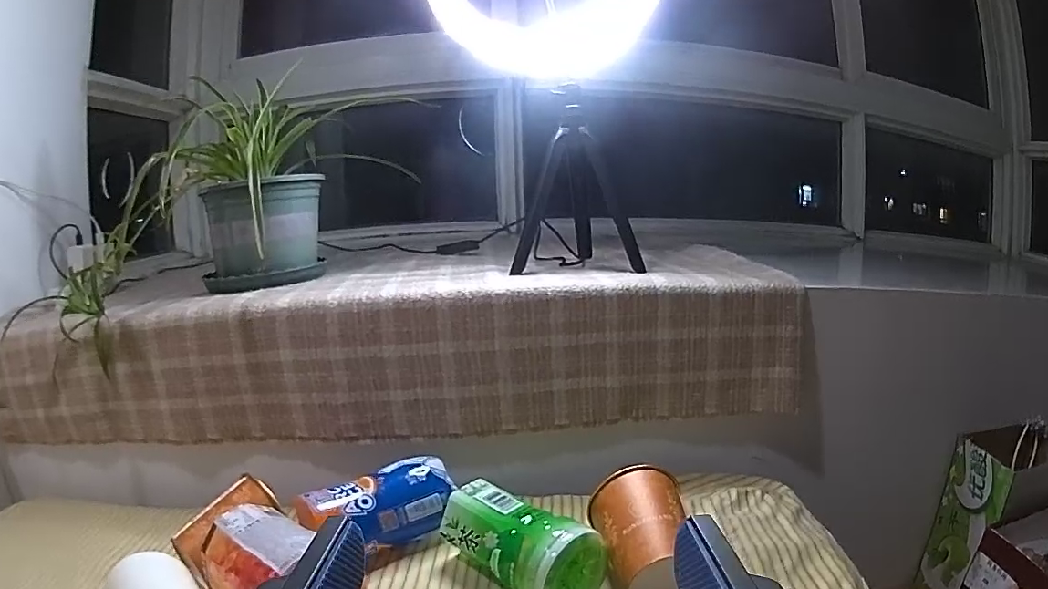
- In a horizontally mirrored copy of this shot, the potted plant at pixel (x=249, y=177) sits on which side of the green tea bottle at pixel (x=548, y=560), right or left?
- right
- Does a band rising from the image's bottom edge touch the potted plant before it touches the green tea bottle at pixel (x=548, y=560)?
- no
- Suppose the green tea bottle at pixel (x=548, y=560) leans over sideways onto the potted plant. Which side of the green tea bottle at pixel (x=548, y=560) should be propped, left or right, camera's view?
- left
- Calling sorted(objects, key=lambda o: o.y) on pixel coordinates with y pointing down, which is last, the potted plant or the green tea bottle at pixel (x=548, y=560)?
- the green tea bottle
